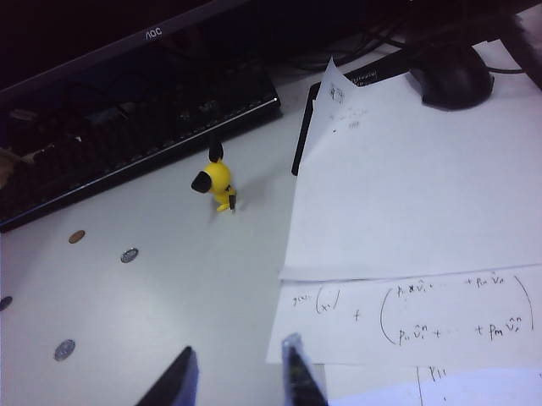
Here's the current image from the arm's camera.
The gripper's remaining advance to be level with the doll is 26.7 cm.
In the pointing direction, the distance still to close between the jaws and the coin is 30.3 cm.
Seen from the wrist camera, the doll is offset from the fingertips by 5.2 cm to the left.
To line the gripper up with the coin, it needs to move 23.3 cm to the left.
